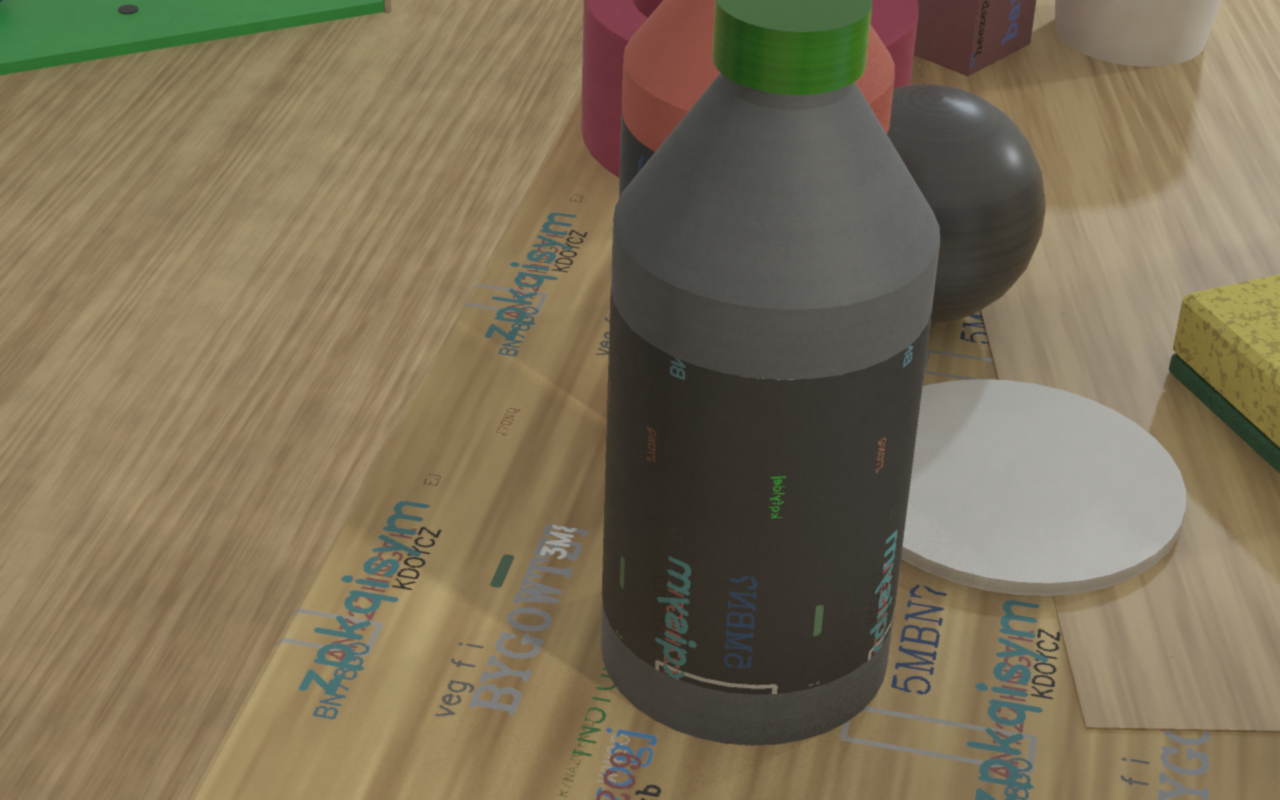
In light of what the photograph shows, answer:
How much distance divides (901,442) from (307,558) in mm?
1328

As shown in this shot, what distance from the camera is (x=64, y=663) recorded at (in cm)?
164.1

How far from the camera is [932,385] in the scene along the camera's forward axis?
0.605 metres

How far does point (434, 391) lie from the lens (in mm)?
603

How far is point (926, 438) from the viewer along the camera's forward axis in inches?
23.01

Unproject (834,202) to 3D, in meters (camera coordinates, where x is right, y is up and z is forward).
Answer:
(0.037, 0.038, 0.431)

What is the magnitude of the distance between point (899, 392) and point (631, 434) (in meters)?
0.056

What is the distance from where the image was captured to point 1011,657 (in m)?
0.521

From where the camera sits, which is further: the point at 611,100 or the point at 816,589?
the point at 611,100

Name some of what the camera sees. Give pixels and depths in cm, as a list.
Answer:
- coaster (1036, 490): 56.7 cm

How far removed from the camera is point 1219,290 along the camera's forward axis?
0.609m

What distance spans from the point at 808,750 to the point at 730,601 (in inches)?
1.76

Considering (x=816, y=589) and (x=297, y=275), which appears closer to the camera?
(x=816, y=589)

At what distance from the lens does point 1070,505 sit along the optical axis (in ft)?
1.845

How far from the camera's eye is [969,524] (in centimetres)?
55.4

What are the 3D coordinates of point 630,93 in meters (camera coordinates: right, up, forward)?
(-0.002, 0.074, 0.541)

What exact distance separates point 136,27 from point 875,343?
7.157 feet

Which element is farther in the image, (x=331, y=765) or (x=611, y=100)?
(x=611, y=100)
